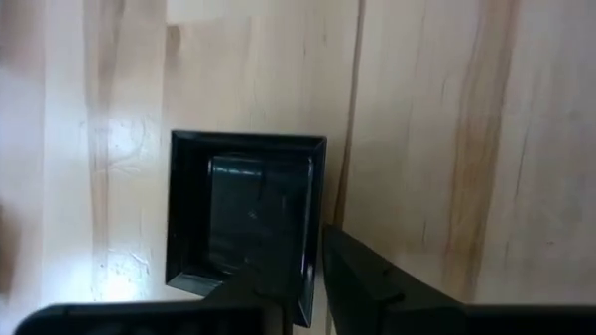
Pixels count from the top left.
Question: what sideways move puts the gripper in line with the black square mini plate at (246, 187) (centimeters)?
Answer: Left: 2.3 cm

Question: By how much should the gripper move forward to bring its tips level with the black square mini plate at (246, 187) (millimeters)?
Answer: Approx. 17 mm

